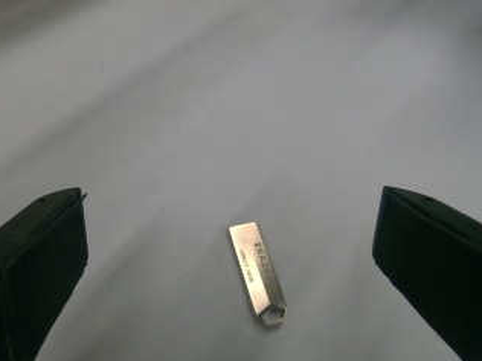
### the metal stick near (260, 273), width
Close to 12 millimetres.

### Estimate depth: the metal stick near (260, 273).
124 millimetres, roughly.

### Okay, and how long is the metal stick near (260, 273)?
around 38 millimetres

